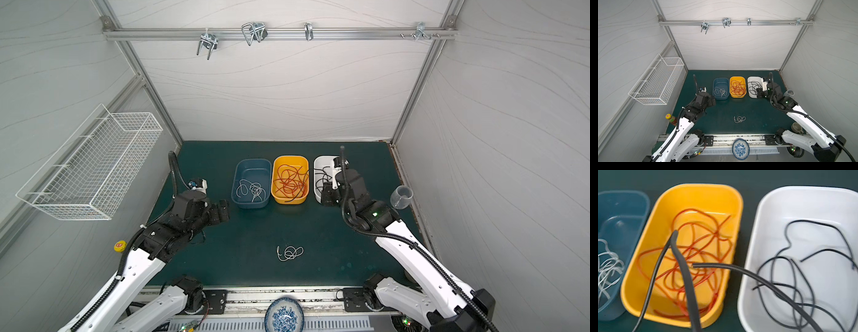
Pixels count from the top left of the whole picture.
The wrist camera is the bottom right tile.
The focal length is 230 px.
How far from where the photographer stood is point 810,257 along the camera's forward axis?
1.268 feet

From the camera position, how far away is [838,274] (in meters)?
0.367

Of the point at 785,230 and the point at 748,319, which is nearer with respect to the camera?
the point at 748,319

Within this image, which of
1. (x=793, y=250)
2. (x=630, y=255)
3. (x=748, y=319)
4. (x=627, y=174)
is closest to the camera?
(x=748, y=319)

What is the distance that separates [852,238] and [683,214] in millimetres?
305

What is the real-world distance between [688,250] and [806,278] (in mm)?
209

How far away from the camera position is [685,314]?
364mm

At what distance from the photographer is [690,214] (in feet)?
1.530

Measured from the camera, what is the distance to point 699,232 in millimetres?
446

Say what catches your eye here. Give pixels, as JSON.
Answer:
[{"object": "held black cable", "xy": [696, 319]}]

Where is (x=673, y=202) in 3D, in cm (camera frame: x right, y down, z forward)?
(-11.0, -9.1, 44.5)

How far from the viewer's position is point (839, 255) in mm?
381

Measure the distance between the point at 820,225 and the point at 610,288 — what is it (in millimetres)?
397

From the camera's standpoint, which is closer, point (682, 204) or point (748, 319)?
point (748, 319)

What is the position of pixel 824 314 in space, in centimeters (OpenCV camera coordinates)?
(13.6, 8.7, 34.0)

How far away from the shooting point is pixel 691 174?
0.542m

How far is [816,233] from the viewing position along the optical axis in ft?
1.331

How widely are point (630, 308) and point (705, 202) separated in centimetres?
23.5
